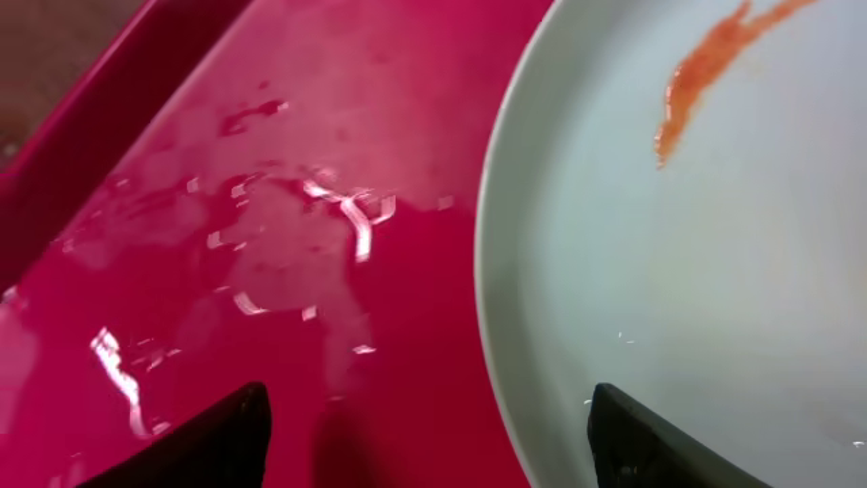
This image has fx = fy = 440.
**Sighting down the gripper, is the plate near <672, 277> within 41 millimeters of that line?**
no

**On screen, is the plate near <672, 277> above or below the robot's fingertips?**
Above.

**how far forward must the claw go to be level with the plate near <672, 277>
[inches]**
0.9 inches forward.

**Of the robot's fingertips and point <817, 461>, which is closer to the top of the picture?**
The robot's fingertips.

